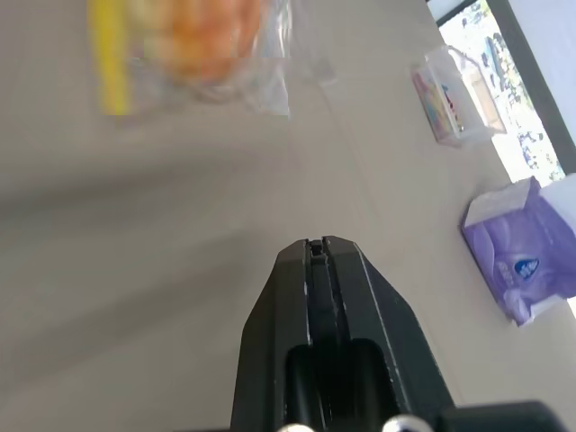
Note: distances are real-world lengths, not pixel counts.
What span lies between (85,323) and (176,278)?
0.101ft

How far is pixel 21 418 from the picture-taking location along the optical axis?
0.290ft

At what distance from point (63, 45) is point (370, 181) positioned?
0.615 ft

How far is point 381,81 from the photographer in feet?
1.041

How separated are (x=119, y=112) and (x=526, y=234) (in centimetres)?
30.8

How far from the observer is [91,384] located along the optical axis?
10.0 centimetres

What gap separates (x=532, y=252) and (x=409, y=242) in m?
0.113

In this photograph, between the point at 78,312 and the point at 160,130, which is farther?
the point at 160,130

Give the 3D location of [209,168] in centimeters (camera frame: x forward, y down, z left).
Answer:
(15.3, -2.1, 3.2)

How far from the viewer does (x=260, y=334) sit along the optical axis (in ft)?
0.214

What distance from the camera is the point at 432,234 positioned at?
0.294 m

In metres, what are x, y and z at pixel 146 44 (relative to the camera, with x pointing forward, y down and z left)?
(0.152, -0.075, 0.060)

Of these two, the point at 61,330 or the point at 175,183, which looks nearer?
the point at 61,330

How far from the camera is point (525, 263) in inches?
11.34

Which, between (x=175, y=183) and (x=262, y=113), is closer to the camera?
(x=175, y=183)

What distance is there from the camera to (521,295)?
0.962 feet

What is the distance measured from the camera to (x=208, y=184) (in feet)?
0.492
